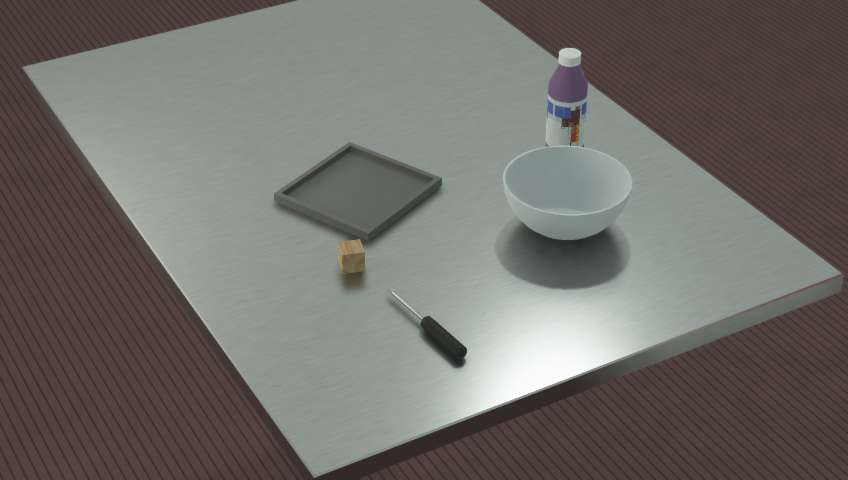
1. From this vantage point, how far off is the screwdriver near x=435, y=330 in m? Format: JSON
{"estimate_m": 1.77}
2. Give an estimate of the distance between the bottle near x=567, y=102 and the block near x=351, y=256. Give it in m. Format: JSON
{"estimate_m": 0.39}
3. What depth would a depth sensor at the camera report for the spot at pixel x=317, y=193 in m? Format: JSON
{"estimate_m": 2.03}
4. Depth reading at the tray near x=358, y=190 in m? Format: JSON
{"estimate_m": 2.03}
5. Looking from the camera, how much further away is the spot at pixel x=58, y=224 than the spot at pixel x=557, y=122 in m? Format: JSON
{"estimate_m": 1.36}
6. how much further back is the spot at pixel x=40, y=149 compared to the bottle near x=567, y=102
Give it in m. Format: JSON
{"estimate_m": 1.65}
